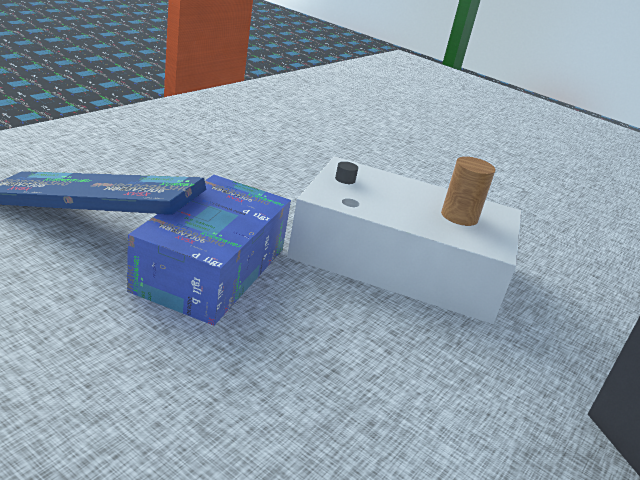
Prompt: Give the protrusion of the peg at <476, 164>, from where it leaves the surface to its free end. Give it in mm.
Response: about 48mm

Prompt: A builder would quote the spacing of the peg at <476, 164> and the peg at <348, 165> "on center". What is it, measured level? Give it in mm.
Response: about 103mm

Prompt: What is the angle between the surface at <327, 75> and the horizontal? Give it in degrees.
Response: about 0°

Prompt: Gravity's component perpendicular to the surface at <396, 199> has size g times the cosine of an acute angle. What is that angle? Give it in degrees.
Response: about 0°

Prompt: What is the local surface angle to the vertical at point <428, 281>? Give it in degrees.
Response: about 0°

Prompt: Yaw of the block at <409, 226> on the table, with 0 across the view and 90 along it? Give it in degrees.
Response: about 18°

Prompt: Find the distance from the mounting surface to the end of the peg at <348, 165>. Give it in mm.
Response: about 13mm

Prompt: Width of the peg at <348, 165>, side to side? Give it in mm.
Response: about 18mm

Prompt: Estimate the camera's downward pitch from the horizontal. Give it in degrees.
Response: about 30°

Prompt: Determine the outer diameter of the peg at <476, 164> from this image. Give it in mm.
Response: about 32mm

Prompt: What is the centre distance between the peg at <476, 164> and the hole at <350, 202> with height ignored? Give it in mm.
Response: about 93mm

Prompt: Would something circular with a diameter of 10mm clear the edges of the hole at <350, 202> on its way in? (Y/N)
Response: Y

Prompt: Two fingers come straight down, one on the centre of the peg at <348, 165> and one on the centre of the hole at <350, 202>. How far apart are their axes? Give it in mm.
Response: about 44mm

